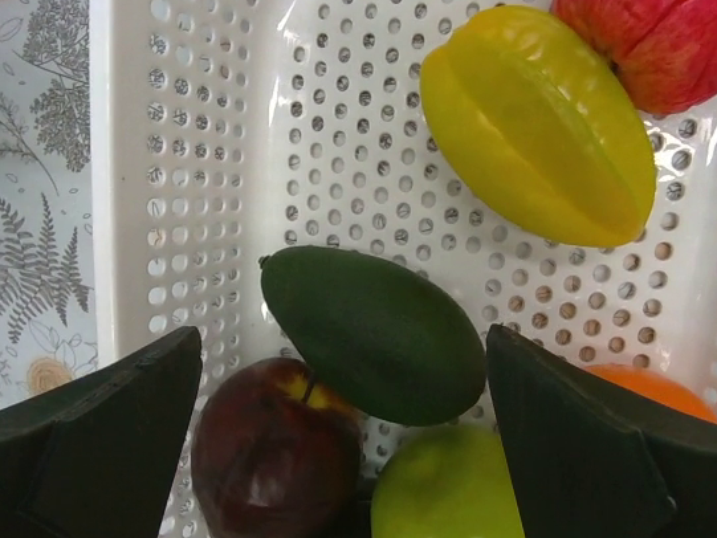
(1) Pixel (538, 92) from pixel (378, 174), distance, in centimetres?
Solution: Best guess: 8.5 centimetres.
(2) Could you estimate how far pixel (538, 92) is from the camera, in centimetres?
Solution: The depth is 16.4 centimetres.
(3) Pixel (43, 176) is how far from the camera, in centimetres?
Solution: Approximately 28.8 centimetres.
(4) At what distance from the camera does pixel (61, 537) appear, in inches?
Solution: It's about 3.0 inches away.
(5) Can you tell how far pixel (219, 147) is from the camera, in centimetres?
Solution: It's about 22.3 centimetres away.
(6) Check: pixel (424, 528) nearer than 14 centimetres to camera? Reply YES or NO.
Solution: NO
